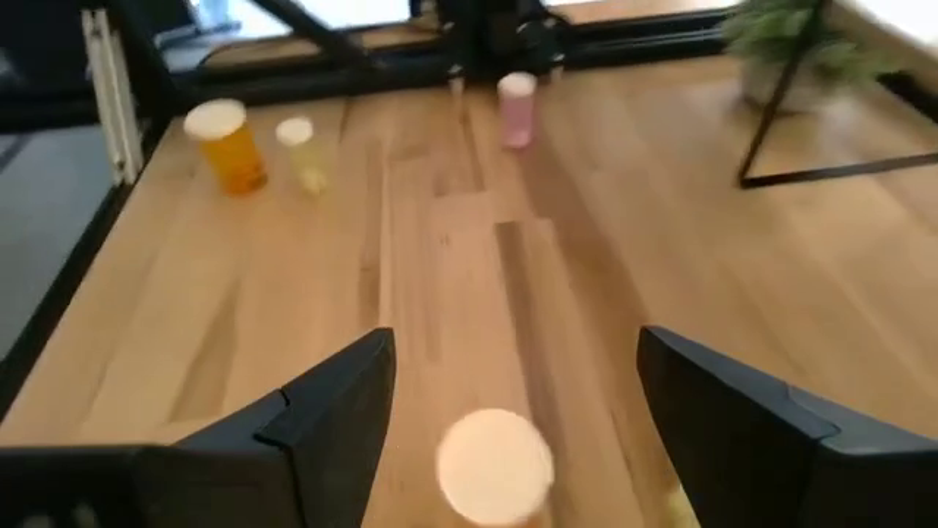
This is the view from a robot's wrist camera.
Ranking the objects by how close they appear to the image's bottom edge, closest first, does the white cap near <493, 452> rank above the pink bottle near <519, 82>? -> yes
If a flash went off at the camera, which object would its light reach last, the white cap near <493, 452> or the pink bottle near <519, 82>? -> the pink bottle
